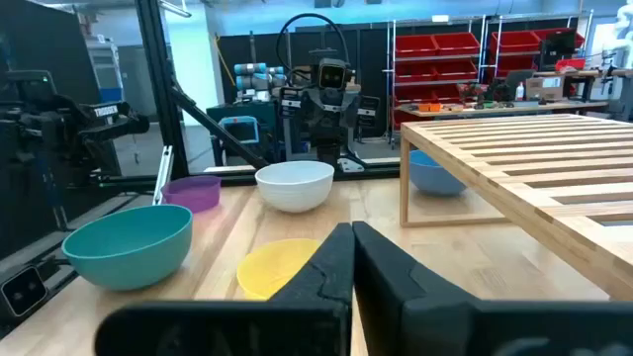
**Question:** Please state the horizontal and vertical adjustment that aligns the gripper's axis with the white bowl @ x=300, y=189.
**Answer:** The in-plane displacement from the gripper axis to the white bowl @ x=300, y=189 amounts to 42 millimeters to the left and 156 millimeters down.

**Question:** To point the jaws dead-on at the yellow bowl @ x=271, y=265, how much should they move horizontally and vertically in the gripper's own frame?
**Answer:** Relative to where the gripper currently aims, the yellow bowl @ x=271, y=265 lies 68 millimeters to the left and 183 millimeters down.

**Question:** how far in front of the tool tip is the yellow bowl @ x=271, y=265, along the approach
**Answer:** The fingertips would draw level with the yellow bowl @ x=271, y=265 after a forward move of 236 millimeters.

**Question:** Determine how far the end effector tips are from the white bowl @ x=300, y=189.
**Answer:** Distance from the claw tips to the white bowl @ x=300, y=189 is estimated at 446 millimeters.

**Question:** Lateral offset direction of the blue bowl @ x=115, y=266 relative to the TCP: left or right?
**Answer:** Horizontally, the blue bowl @ x=115, y=266 is offset from the gripper to the left.

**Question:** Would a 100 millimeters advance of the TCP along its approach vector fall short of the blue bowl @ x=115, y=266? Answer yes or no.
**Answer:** Yes

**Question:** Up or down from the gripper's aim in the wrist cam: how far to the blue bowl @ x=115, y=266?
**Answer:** In the wrist view, the vertical jog that puts the tool tip in line with the blue bowl @ x=115, y=266 is 155 millimeters down.

